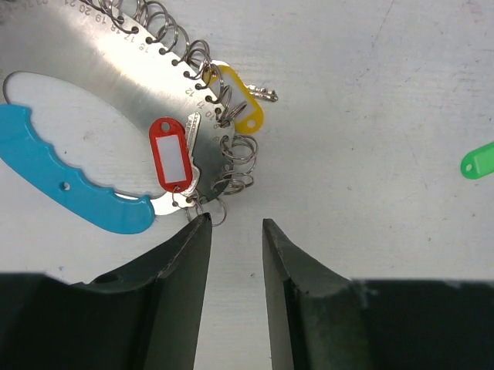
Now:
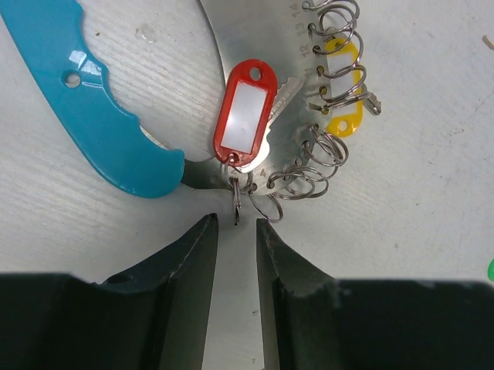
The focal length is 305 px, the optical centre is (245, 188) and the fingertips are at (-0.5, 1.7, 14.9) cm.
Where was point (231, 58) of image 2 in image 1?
[144, 125]
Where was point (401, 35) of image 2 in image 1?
[266, 30]
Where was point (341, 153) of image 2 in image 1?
[255, 146]
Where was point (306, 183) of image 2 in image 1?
[243, 177]
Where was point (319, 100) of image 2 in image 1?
[219, 119]
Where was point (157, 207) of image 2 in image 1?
[150, 234]
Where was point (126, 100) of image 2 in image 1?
[100, 181]
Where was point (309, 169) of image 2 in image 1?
[238, 167]
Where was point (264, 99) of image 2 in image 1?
[178, 140]
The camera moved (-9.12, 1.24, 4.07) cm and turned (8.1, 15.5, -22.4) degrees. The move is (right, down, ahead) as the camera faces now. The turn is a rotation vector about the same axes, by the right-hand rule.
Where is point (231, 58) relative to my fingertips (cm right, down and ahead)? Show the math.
In image 1: (144, 125)
Lens distortion: small
With the camera's turn undone = (144, 125) rotated by (-8.1, -15.5, 22.4) degrees = (76, 110)
Shift in x = 76 - 231 = -155 px
Pixels from centre = 76 - 245 = -169 px
Depth = (focal length * move right - pixels from centre * move ahead) / shift = (305 * (-9.12) - (-169) * 4.07) / (-155) = (-2781.6 - (-687.83)) / (-155) = -2093.77 / (-155) = 13.5 cm
Right of the camera = (x - centre x) * depth / focal length = (231 - 245) * 13.5 / 305 = -0.6 cm
Down from the camera = (y - centre y) * depth / focal length = (58 - 188) * 13.5 / 305 = -5.8 cm
From the fingertips = (right, down, depth) - fingertips = (-0.6, -5.8, 13.5) - (-0.5, 1.7, 14.9) = (-0.1, -7.5, -1.4) cm
Would closing now pinch that exact spot? no
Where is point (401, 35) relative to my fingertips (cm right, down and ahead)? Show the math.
In image 1: (266, 30)
Lens distortion: small
With the camera's turn undone = (266, 30) rotated by (-8.1, -15.5, 22.4) degrees = (233, 84)
Shift in x = 233 - 401 = -168 px
Pixels from centre = 233 - 245 = -12 px
Depth = (focal length * move right - pixels from centre * move ahead) / shift = (305 * (-9.12) - (-12) * 4.07) / (-168) = (-2781.6 - (-48.84)) / (-168) = -2732.76 / (-168) = 16.3 cm
Right of the camera ≈ 8.5 cm
Down from the camera ≈ -8.4 cm
From the fingertips = (right, down, depth) - fingertips = (8.5, -8.4, 16.3) - (-0.5, 1.7, 14.9) = (9.0, -10.1, 1.4) cm
Would closing now pinch that exact spot? no
